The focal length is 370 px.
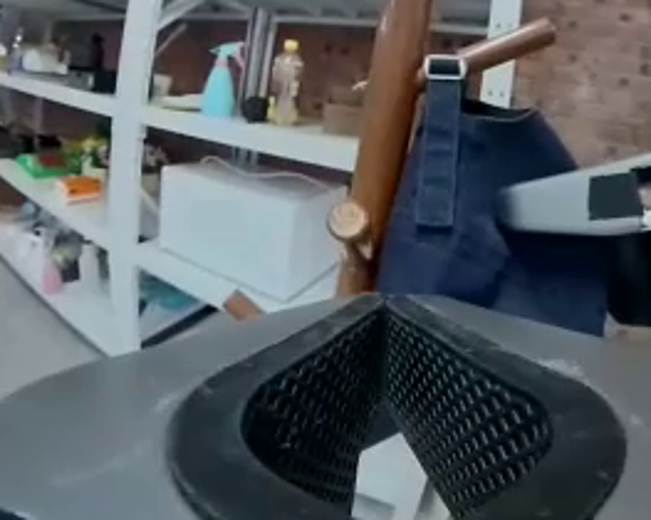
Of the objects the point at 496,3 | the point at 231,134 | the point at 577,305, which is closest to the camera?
the point at 577,305

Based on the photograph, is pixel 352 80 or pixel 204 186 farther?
pixel 352 80

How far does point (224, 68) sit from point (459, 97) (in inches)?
32.30

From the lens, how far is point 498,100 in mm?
543

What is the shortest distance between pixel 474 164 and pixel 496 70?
0.47 m

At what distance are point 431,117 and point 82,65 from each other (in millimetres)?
1497

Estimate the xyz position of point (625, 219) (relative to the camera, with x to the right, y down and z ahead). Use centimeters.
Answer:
(12.6, -0.8, 13.3)

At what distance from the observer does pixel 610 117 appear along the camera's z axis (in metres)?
0.93

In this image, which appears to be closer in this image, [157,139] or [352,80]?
[352,80]

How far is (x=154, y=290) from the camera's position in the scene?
1520mm

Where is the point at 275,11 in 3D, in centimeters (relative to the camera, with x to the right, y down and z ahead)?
(-21.9, -92.4, 120.7)

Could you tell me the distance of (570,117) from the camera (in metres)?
0.99

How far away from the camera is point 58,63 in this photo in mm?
1403

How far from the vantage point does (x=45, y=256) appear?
4.679ft

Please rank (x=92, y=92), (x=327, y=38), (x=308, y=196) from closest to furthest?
1. (x=308, y=196)
2. (x=92, y=92)
3. (x=327, y=38)

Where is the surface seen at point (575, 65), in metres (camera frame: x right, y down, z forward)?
(0.810, -0.570, 0.920)

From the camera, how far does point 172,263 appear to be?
1.05 metres

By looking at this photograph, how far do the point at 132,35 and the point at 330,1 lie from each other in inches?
23.41

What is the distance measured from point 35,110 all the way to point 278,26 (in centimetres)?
202.1

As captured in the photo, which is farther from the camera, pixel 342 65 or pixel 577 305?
pixel 342 65

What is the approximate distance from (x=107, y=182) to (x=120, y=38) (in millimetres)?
929

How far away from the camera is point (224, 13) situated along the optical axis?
4.320 ft

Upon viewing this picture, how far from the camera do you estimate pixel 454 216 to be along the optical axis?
184mm
